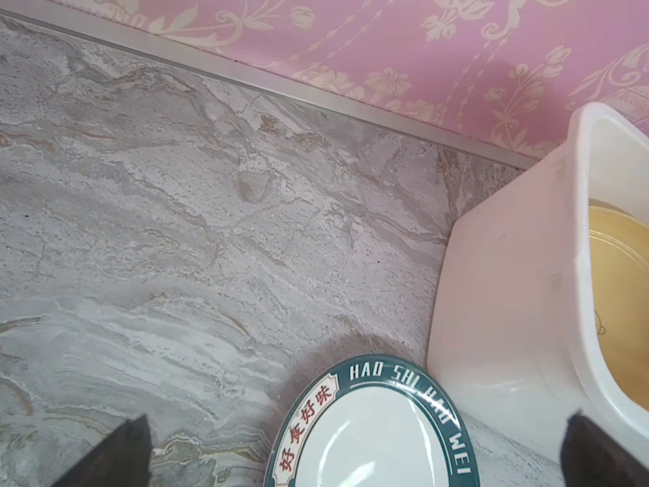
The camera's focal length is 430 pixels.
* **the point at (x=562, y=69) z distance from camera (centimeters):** 42
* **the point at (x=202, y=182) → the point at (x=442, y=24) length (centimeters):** 25
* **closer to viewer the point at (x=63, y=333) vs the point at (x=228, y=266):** point at (x=63, y=333)
